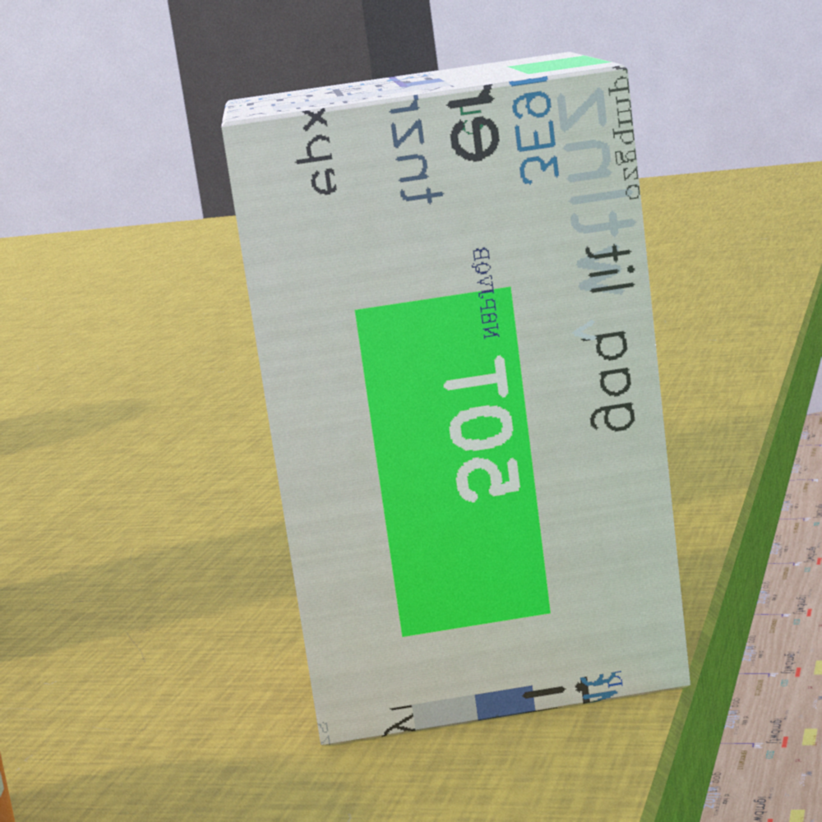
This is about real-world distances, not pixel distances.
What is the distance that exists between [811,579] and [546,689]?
2.506m

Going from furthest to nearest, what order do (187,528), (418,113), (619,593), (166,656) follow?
(187,528), (166,656), (619,593), (418,113)

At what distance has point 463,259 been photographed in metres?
0.349

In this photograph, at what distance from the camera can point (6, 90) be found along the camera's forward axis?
3.118 meters

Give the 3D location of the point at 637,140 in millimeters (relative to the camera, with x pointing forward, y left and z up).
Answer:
(3462, -447, 533)

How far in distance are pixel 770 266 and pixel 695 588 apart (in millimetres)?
395

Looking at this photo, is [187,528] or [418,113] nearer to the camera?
[418,113]

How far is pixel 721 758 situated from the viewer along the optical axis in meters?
2.249

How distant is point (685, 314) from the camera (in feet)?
2.385

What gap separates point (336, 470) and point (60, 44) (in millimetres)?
2913

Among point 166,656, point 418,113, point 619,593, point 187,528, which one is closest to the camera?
point 418,113

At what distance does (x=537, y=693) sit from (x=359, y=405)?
0.243 feet

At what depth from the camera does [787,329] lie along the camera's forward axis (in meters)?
0.678

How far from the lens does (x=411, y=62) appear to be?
5.973 ft

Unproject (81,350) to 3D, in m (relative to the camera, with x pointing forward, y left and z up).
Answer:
(0.826, 0.155, 0.028)

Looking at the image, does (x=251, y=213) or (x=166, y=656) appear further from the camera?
(x=166, y=656)

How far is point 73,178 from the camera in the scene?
3182 millimetres

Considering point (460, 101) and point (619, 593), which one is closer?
point (460, 101)

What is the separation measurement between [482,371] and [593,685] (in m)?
0.073

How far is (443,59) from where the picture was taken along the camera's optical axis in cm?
332.2

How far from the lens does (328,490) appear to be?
358 millimetres

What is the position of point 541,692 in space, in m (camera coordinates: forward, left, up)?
(0.373, -0.028, -0.060)

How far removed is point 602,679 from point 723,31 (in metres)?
3.245
